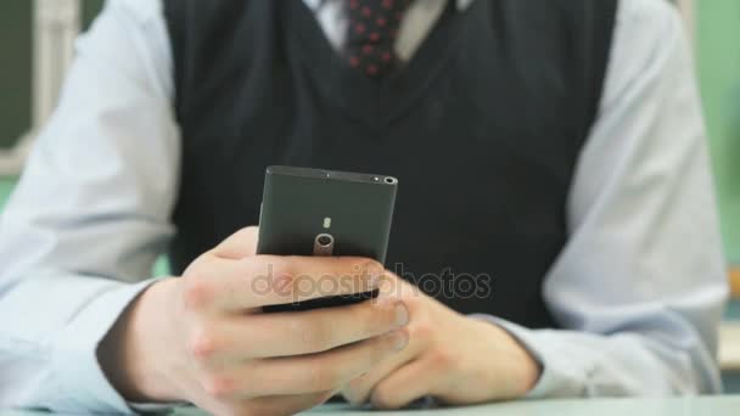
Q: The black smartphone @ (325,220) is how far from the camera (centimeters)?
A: 61.3 centimeters
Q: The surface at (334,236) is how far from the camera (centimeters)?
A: 62.1 centimeters
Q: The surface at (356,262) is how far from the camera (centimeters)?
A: 62.3 centimeters
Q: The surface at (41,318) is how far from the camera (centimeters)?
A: 85.6 centimeters
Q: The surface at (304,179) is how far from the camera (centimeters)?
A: 60.0 centimeters
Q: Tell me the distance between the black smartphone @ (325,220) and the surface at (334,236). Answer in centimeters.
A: 1.3 centimeters
